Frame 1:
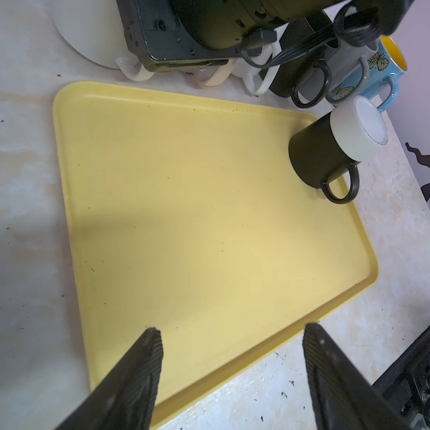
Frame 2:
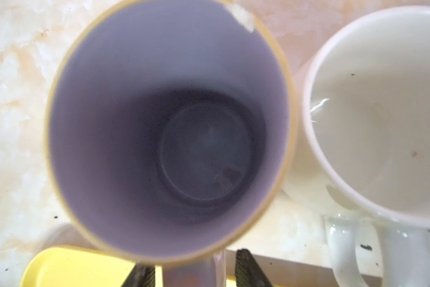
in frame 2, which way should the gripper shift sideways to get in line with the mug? Right.
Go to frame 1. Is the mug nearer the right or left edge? Right.
